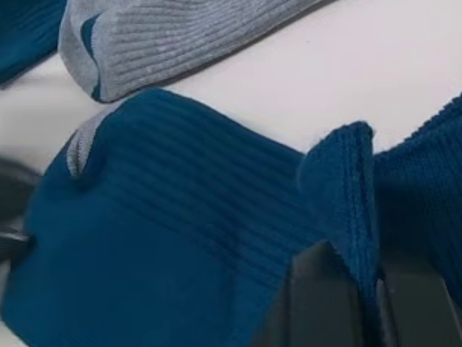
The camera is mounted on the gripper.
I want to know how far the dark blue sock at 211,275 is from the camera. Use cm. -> 14.5 cm.
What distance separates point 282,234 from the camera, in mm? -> 140 mm.
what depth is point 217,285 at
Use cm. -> 14.3 cm.
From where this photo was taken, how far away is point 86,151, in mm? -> 180 mm.
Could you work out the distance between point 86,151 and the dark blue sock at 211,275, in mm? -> 60 mm.
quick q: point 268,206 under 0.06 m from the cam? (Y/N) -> N.
